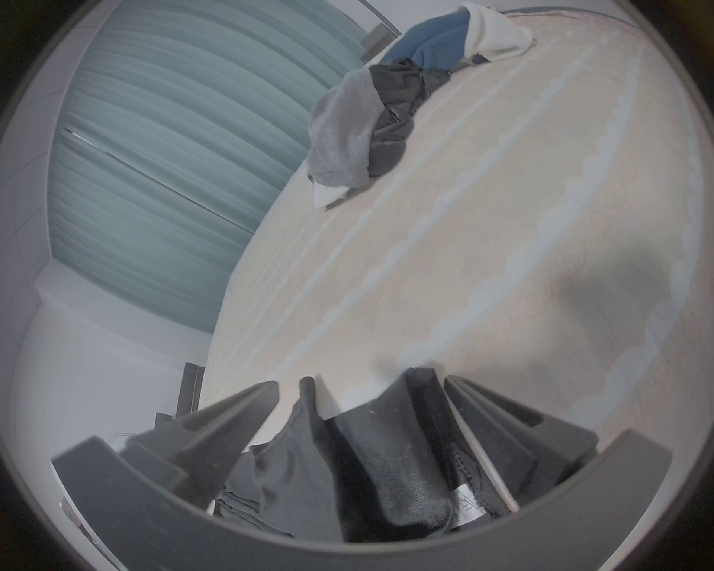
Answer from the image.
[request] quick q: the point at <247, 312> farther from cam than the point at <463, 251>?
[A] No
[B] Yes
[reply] [B] Yes
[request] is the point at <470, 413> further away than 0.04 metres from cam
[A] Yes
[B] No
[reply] [A] Yes
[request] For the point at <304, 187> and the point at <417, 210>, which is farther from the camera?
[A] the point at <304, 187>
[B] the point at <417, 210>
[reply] [A] the point at <304, 187>
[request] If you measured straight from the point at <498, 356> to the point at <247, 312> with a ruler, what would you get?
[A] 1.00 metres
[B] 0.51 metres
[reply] [B] 0.51 metres
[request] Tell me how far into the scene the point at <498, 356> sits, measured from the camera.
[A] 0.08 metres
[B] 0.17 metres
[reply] [A] 0.08 metres
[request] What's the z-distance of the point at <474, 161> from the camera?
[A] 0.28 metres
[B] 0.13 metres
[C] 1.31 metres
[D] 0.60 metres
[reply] [B] 0.13 metres
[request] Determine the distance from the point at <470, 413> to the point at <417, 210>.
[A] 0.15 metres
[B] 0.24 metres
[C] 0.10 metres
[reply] [A] 0.15 metres
